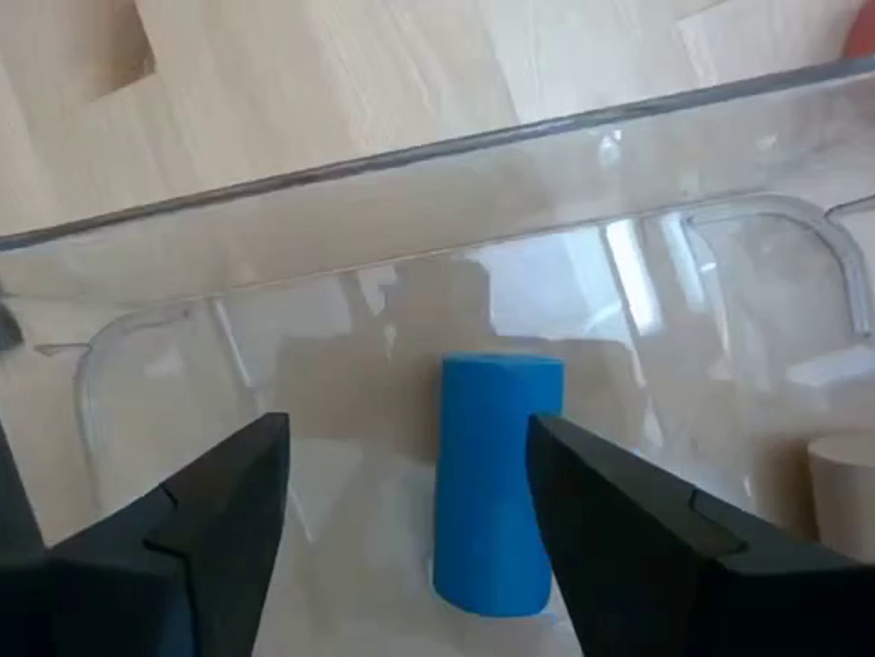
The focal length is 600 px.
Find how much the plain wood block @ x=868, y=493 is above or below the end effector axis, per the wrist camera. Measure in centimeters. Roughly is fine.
3 centimeters down

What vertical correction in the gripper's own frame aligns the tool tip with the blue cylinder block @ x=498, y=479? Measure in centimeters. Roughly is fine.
3 centimeters down

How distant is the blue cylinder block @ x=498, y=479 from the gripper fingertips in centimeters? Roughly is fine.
4 centimeters

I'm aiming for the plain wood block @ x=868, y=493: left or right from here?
right

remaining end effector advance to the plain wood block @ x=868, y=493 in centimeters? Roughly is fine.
2 centimeters

